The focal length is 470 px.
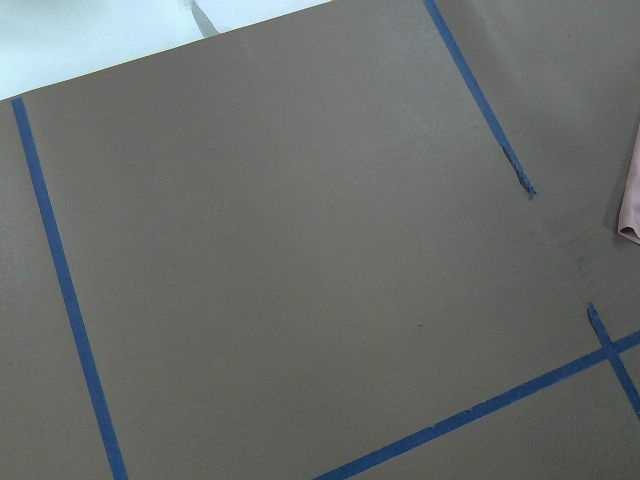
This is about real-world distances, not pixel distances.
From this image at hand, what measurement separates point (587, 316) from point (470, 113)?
0.210m

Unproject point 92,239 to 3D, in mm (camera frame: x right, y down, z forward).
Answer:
(-191, -3, 390)

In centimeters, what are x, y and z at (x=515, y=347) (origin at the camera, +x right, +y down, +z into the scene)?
(16.3, 8.8, 39.0)

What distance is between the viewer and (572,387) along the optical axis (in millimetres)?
385

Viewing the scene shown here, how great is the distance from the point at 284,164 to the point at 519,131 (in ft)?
0.735

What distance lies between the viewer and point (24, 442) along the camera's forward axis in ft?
1.148

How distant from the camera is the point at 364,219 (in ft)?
1.342

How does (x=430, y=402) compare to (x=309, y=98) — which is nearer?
(x=430, y=402)

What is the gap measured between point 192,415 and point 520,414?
0.262 meters

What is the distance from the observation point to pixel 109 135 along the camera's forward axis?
0.413m

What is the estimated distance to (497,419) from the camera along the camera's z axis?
37.5cm

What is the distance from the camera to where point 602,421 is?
37.9 centimetres

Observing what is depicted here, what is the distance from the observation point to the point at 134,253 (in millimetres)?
389

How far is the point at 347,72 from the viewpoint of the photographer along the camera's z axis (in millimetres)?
443

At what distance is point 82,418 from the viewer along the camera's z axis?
0.357 m

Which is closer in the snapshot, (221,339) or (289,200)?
(221,339)

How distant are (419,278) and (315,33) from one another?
0.839 ft

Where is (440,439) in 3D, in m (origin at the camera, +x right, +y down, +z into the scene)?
(0.095, 0.156, 0.369)

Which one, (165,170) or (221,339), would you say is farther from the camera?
(165,170)

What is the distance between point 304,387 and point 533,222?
0.248m

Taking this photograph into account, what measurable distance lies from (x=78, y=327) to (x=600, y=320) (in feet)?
1.430
